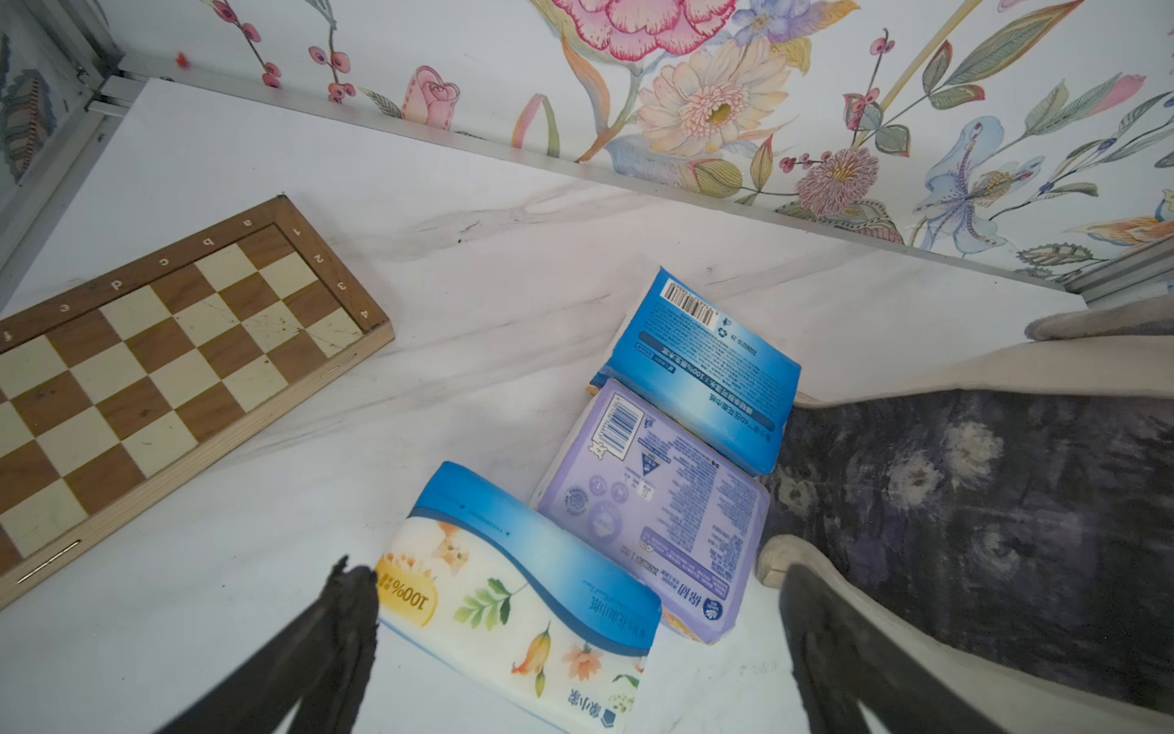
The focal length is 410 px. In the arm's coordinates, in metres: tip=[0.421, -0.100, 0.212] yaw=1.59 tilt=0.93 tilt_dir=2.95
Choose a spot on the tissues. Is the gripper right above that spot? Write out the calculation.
Tissues: at (521, 597)
Spot straight below the gripper: (519, 576)
Offset right in the image ~ 0.001 m
Offset up in the image ~ -0.008 m
Image right, in the arm's axes = (cos(yaw), sin(yaw)) = (cos(1.59), sin(1.59)) = (-0.019, 1.000)
Image up, in the arm's axes = (-sin(yaw), cos(yaw)) = (-1.000, -0.019)
Move = offset right * image right + offset up * image up = 0.001 * (-0.019, 1.000) + (-0.008) * (-1.000, -0.019) = (0.008, 0.001) m
New position = tip + move = (0.421, -0.100) + (0.008, 0.001) = (0.429, -0.099) m
Length of the move = sqrt(0.008**2 + 0.001**2) = 0.008 m
Lined up (within 0.02 m)? 0.008 < 0.02, so yes
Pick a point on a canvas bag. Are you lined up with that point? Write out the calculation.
Canvas bag: at (985, 509)
Spot straight below the gripper: (519, 576)
Offset right in the image ~ 0.232 m
Offset up in the image ~ 0.028 m
Image right, in the arm's axes = (cos(yaw), sin(yaw)) = (cos(1.59), sin(1.59)) = (-0.019, 1.000)
Image up, in the arm's axes = (-sin(yaw), cos(yaw)) = (-1.000, -0.019)
Move = offset right * image right + offset up * image up = 0.232 * (-0.019, 1.000) + 0.028 * (-1.000, -0.019) = (-0.032, 0.231) m
New position = tip + move = (0.421, -0.100) + (-0.032, 0.231) = (0.389, 0.131) m
Length of the move = sqrt((-0.032)**2 + 0.231**2) = 0.233 m
Lined up (within 0.02 m)? 0.233 >= 0.02, so no
